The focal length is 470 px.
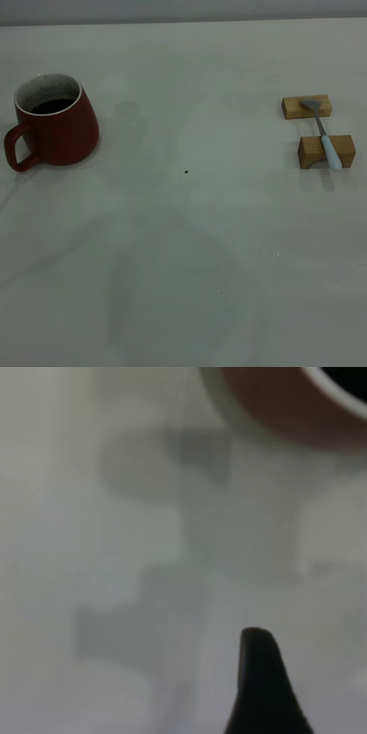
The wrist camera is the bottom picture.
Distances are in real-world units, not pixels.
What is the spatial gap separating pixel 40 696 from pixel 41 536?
7.9cm

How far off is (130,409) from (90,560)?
0.069m

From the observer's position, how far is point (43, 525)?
210 millimetres

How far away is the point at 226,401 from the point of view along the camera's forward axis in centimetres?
19.7

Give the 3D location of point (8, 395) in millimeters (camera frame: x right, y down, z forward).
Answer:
(-74, -66, 199)

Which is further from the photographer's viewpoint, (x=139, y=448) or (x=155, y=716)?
(x=155, y=716)

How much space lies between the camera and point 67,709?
0.228 metres

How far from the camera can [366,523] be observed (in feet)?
0.670

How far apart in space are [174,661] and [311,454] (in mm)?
111

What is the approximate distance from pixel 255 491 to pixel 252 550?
0.085 feet

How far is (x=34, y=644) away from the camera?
22.2cm

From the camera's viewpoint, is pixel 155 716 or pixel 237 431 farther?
pixel 155 716

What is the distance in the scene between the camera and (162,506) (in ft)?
0.676

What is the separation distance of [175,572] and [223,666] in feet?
0.166

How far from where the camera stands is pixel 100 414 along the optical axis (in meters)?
0.199

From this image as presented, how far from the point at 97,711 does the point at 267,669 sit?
0.150 meters

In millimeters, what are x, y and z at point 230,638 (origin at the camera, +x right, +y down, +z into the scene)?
(22, 41, 218)

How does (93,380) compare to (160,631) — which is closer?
(93,380)

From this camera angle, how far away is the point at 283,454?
20.0cm

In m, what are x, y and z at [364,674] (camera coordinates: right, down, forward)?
(0.083, 0.057, 0.219)

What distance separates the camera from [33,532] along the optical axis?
211 millimetres
